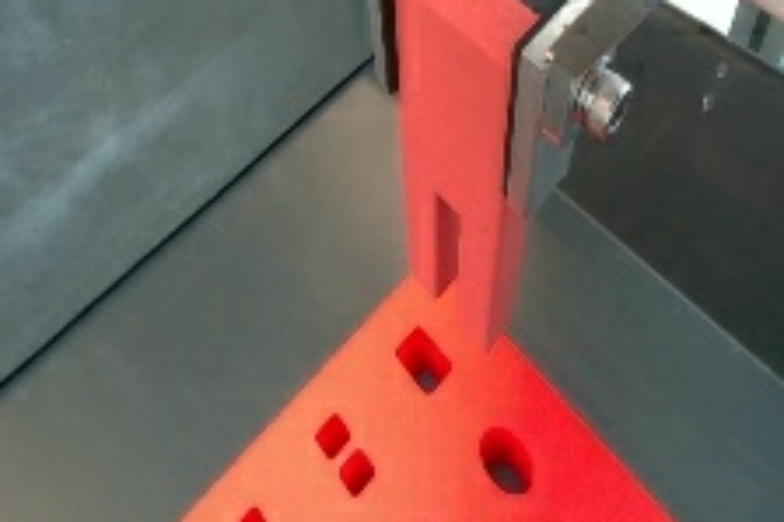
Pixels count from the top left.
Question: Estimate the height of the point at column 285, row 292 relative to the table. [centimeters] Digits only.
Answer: 0.0

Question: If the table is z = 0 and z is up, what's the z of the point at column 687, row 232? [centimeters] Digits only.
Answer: 4.2

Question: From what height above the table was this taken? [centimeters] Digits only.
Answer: 38.5

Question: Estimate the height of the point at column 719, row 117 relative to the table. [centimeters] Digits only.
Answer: 11.6

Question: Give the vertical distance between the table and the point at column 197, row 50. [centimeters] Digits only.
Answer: 6.4

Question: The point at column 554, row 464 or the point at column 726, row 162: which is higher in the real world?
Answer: point at column 726, row 162

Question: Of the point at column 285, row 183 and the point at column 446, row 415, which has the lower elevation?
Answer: point at column 285, row 183

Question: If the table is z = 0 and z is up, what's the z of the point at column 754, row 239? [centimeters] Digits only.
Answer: 6.7

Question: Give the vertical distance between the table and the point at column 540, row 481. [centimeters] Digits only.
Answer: 5.0

